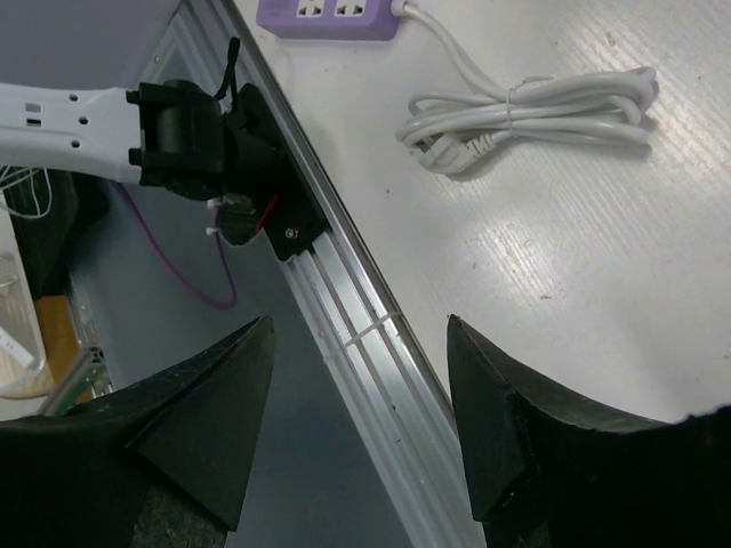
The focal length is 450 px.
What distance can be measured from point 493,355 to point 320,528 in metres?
0.42

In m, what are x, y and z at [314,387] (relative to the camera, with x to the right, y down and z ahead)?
(-0.060, 0.115, 0.447)

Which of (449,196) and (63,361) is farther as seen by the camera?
(63,361)

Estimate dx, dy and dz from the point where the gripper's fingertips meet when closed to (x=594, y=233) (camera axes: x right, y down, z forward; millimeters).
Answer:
(153, -45, 151)

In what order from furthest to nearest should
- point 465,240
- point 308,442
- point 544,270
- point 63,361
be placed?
point 63,361
point 308,442
point 465,240
point 544,270

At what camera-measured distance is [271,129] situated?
470mm

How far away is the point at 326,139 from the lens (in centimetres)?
44.1

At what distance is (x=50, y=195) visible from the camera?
75.0cm

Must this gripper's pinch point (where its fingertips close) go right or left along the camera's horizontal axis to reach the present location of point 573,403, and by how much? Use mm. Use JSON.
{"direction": "right", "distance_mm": 40}

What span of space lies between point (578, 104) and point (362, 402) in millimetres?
296

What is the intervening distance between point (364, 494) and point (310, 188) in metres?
0.30

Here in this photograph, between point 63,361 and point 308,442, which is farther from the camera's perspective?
point 63,361

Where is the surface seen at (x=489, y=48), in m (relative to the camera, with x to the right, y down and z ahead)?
(0.088, -0.172, 0.343)

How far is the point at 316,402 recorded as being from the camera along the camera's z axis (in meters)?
0.45

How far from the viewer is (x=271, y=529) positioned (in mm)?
487

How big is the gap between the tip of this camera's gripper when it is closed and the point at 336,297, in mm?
284

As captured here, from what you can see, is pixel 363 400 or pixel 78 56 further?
pixel 78 56

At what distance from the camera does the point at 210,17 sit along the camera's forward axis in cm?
54.7

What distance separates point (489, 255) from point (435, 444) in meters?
0.16

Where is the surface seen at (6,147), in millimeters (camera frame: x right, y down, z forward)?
(-253, -85, 305)

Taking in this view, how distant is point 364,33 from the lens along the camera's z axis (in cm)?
39.5

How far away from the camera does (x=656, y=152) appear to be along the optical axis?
279 millimetres

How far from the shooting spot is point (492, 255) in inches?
13.47

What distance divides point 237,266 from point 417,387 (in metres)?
0.26

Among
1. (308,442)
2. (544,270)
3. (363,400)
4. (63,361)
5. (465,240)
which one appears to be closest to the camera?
(544,270)

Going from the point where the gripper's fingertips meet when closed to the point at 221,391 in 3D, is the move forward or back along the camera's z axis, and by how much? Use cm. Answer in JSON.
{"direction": "back", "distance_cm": 5.0}

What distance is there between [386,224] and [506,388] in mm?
321
